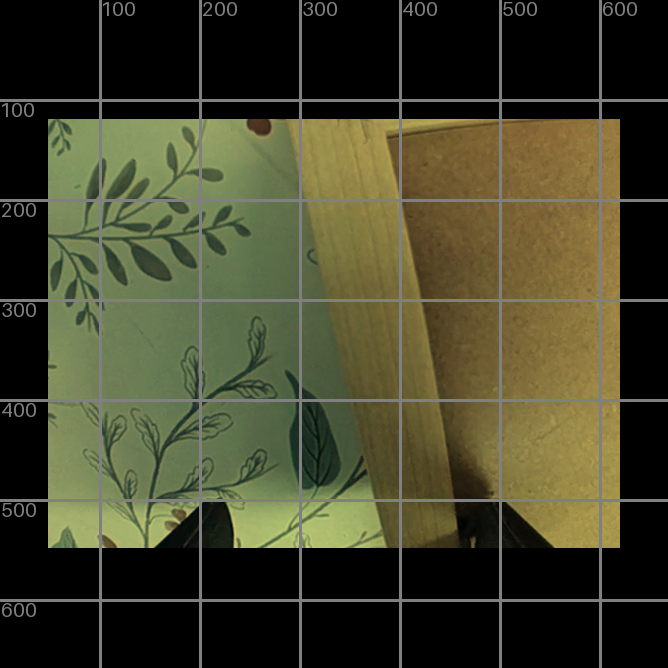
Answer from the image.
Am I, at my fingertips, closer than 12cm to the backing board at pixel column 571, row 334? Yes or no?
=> yes
